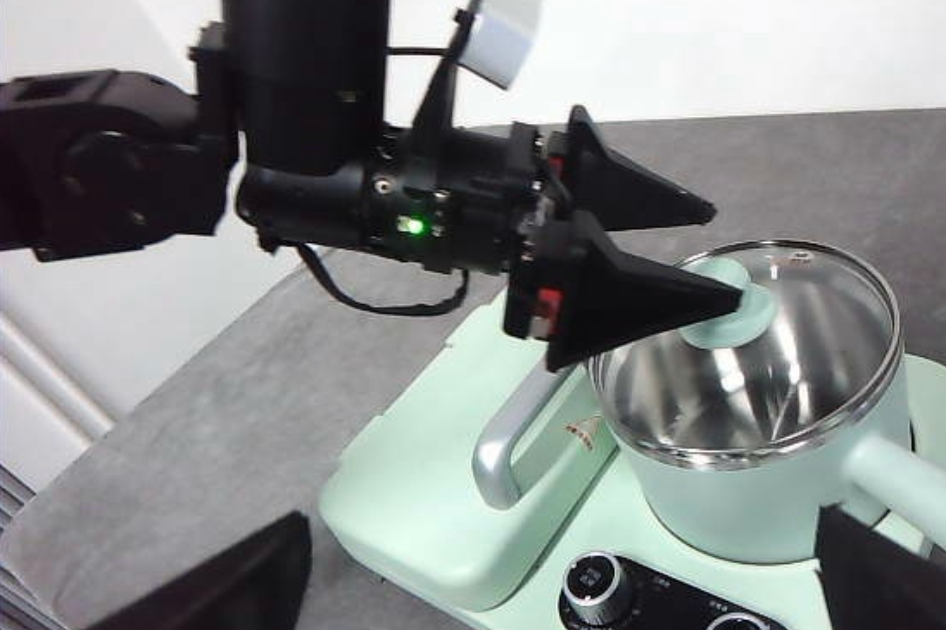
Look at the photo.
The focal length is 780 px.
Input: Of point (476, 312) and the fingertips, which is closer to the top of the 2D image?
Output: point (476, 312)
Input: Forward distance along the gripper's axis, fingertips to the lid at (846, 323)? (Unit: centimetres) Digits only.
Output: 27.3
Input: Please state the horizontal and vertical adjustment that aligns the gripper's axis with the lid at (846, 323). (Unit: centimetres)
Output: right 14.5 and down 6.1
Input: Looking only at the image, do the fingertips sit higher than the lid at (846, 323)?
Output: no
